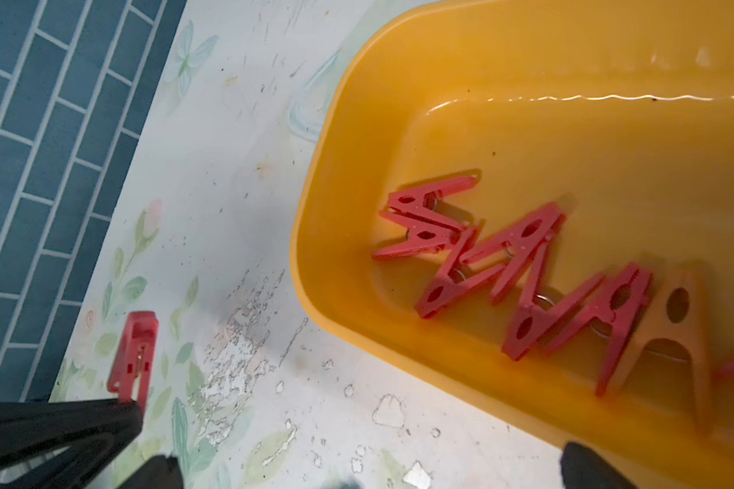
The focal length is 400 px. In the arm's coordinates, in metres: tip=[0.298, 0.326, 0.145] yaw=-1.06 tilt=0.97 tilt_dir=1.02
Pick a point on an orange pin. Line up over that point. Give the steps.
Orange pin: at (675, 327)
Going straight down, the gripper lands at: (516, 428)
Error right in the image ~ 0.071 m
Error up in the image ~ 0.041 m
Image right, in the arm's axes = (cos(yaw), sin(yaw)) = (cos(-1.06), sin(-1.06)) = (0.489, -0.872)
Image up, in the arm's axes = (-sin(yaw), cos(yaw)) = (0.872, 0.489)
Move = error right * image right + error up * image up = 0.071 * (0.489, -0.872) + 0.041 * (0.872, 0.489) = (0.070, -0.042) m
New position = tip + move = (0.298, 0.326) + (0.070, -0.042) = (0.368, 0.284) m
Distance to move = sqrt(0.070**2 + (-0.042)**2) = 0.082 m
Lined up before the move (within 0.02 m)? 0.082 >= 0.02, so no
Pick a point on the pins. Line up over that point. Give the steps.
Pins: at (531, 289)
Going straight down, the gripper lands at: (516, 428)
Error right in the image ~ 0.018 m
Error up in the image ~ 0.062 m
Image right, in the arm's axes = (cos(yaw), sin(yaw)) = (cos(-1.06), sin(-1.06)) = (0.489, -0.872)
Image up, in the arm's axes = (-sin(yaw), cos(yaw)) = (0.872, 0.489)
Move = error right * image right + error up * image up = 0.018 * (0.489, -0.872) + 0.062 * (0.872, 0.489) = (0.063, 0.015) m
New position = tip + move = (0.298, 0.326) + (0.063, 0.015) = (0.361, 0.341) m
Distance to move = sqrt(0.063**2 + 0.015**2) = 0.065 m
Lined up before the move (within 0.02 m)? 0.065 >= 0.02, so no
